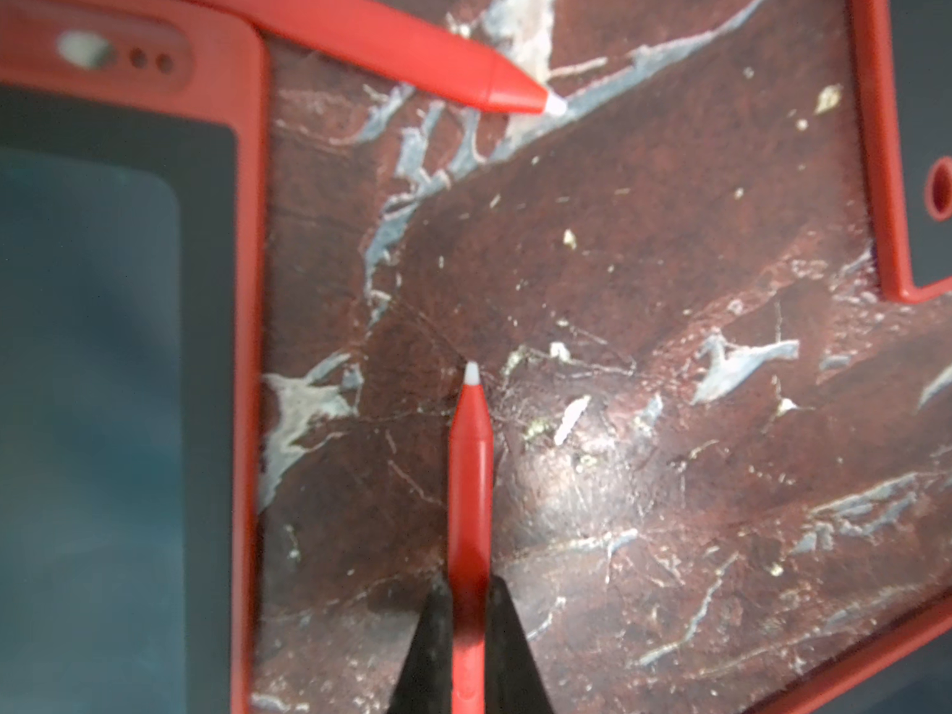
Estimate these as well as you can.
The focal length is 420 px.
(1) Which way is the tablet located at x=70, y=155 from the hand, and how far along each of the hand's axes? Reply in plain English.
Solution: 65mm to the left, 85mm up and 12mm forward in the hand's frame.
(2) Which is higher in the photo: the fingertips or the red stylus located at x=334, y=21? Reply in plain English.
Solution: The red stylus located at x=334, y=21 is higher in the photo.
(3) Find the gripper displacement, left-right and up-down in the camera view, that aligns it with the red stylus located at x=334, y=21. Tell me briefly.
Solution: 22mm to the left and 103mm up, then it's aligned.
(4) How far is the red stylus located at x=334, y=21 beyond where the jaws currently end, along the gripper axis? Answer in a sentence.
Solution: I'd say 21mm.
